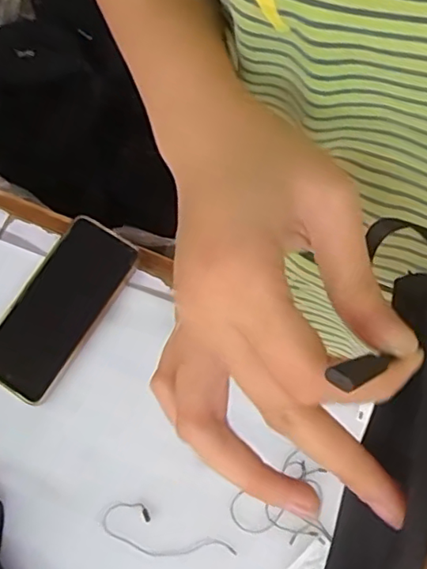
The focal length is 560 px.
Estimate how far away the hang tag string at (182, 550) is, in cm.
46.0
